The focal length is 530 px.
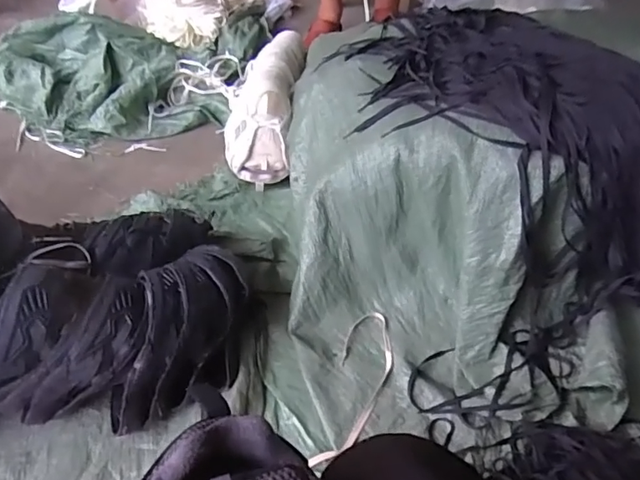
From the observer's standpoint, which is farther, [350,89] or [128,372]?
[350,89]

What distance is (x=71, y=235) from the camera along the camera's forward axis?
0.804 metres

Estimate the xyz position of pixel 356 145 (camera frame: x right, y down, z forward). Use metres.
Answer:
(0.057, -0.150, 0.840)

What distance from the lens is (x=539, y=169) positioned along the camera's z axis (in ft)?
2.445

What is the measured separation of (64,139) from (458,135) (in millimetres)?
940

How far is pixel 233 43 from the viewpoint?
5.093 feet

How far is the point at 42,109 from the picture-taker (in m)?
1.290

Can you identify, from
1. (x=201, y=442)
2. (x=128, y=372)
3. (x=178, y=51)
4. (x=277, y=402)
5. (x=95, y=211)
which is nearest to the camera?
(x=201, y=442)

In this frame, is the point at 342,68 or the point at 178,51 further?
the point at 178,51

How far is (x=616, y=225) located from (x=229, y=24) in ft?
4.045

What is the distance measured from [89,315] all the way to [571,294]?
2.455 feet

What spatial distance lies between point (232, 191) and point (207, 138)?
0.790ft

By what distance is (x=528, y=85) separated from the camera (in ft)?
2.541

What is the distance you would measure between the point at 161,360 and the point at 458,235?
18.77 inches

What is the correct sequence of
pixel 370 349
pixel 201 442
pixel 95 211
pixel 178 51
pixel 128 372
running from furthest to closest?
pixel 178 51 → pixel 95 211 → pixel 370 349 → pixel 128 372 → pixel 201 442

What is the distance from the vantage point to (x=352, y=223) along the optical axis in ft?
2.882

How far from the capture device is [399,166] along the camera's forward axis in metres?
0.808

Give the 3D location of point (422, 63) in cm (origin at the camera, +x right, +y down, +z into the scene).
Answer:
(16.5, -28.8, 87.4)

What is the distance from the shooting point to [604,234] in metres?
0.784

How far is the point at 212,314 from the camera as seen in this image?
750 millimetres

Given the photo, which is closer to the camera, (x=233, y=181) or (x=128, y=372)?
(x=128, y=372)

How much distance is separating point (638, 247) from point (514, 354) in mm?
234

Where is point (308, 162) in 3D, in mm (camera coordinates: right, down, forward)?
(-21, -135, 926)
